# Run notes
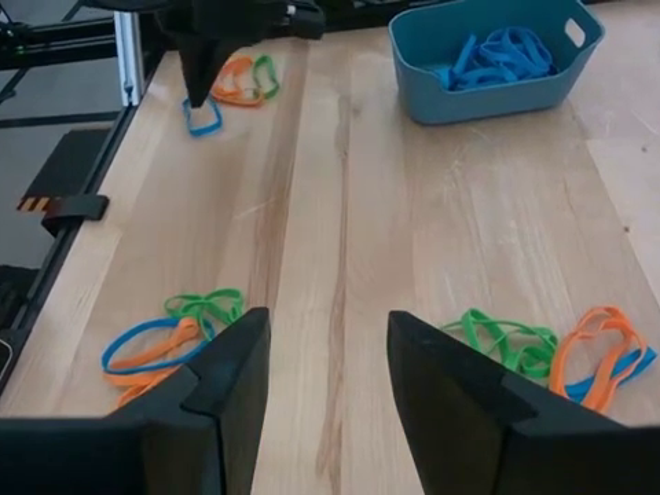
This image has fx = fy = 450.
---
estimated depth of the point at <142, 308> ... 31.1 cm
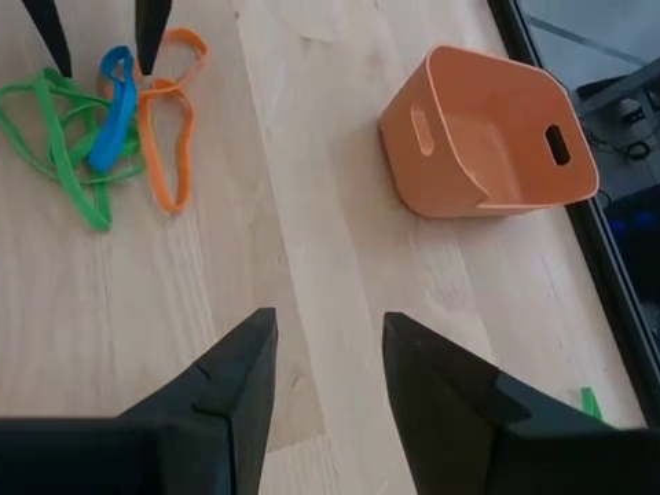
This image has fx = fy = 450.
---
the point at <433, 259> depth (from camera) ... 30.5 cm
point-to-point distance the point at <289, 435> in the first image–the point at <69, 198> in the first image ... 28.6 cm
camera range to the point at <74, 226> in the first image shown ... 36.8 cm
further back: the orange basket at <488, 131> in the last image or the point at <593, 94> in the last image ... The point at <593, 94> in the last image
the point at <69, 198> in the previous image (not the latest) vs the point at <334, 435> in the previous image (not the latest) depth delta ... 12.7 cm
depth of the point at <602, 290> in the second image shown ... 40.1 cm
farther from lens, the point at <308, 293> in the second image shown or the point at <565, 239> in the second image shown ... The point at <565, 239> in the second image shown
